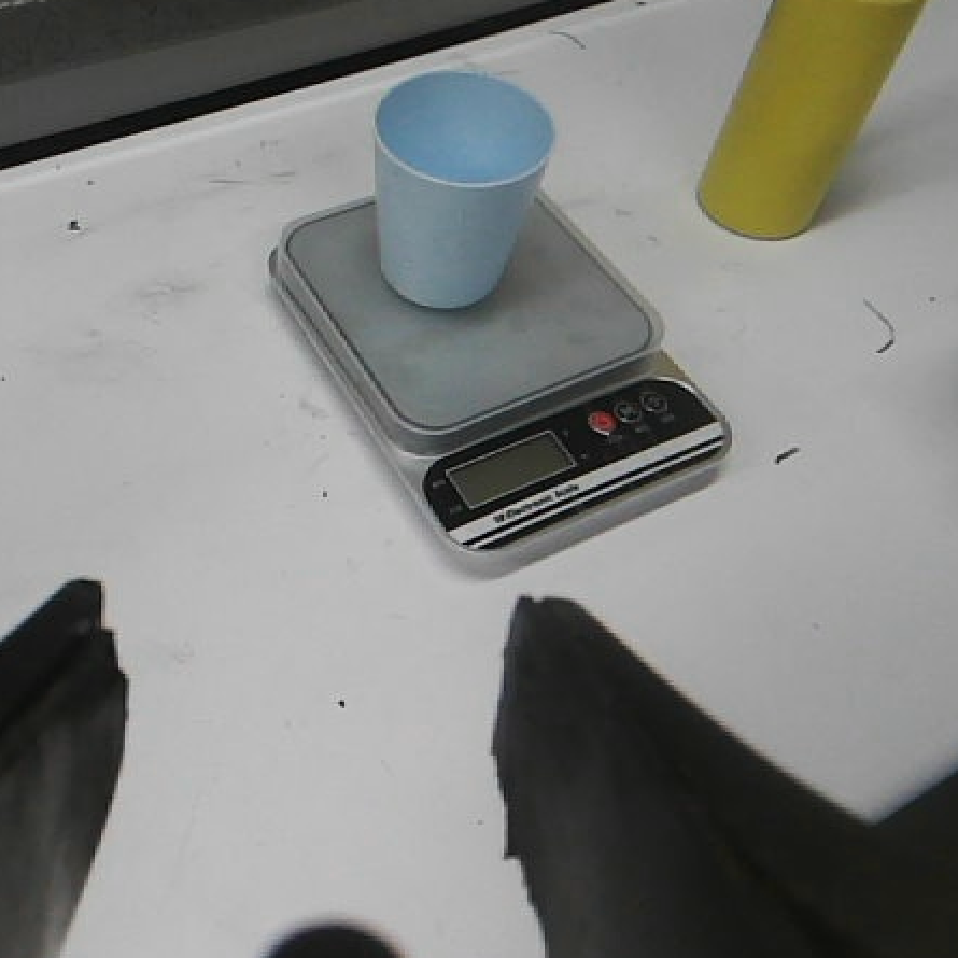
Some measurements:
What is the maximum extent of the cup? Report lengths in centimetres.
10 cm.

How wide is the cup, so I know how far to open the claw? Report lengths in centimetres.
6 cm.

